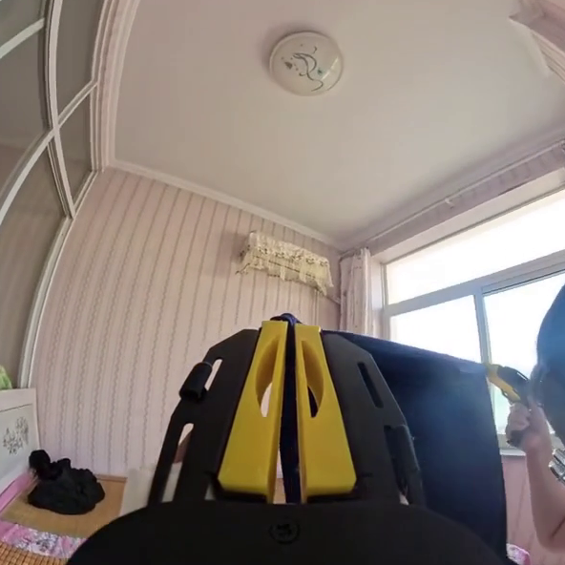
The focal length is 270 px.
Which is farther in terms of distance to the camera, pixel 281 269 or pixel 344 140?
pixel 281 269

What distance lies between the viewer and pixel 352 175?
2443mm

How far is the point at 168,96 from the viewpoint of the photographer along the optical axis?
168.3cm

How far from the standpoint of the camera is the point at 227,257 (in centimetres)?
273.8

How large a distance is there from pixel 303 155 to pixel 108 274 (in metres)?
1.98

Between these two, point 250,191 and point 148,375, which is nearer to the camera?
point 148,375

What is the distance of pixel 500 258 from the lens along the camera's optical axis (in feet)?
7.21

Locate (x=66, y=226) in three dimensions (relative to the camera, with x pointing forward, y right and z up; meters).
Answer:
(1.881, -1.847, 0.538)

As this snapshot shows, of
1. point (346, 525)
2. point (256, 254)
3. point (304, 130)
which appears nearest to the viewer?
point (346, 525)

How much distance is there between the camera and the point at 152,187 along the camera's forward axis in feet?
8.19

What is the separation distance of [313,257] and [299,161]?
1113 mm

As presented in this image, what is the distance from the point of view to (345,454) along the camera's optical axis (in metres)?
0.06

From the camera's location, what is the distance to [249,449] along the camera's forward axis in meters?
0.06

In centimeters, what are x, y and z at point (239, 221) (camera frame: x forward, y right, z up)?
(292.4, -47.6, 66.8)

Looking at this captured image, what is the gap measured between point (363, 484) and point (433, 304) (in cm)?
315.6

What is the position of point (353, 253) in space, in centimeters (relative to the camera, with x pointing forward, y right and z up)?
(343.0, 91.7, 38.9)

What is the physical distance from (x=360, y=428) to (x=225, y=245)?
2.80 m

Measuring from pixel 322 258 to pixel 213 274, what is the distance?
4.207ft

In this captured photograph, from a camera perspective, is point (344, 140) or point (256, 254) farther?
point (256, 254)

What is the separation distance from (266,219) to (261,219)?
76 millimetres

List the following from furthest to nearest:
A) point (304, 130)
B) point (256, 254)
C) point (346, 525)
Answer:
point (256, 254) > point (304, 130) > point (346, 525)

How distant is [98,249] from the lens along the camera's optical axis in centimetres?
207.8

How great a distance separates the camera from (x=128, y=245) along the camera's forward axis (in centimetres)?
223.4
